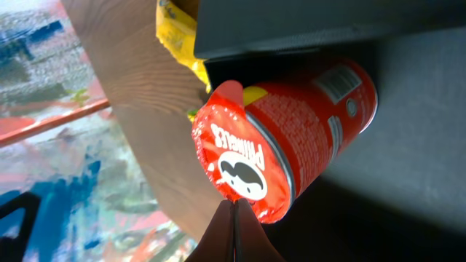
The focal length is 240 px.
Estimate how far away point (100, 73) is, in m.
0.656
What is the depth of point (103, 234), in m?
1.021
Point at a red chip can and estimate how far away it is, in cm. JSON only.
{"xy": [274, 128], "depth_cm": 9.8}
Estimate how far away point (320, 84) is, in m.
0.124
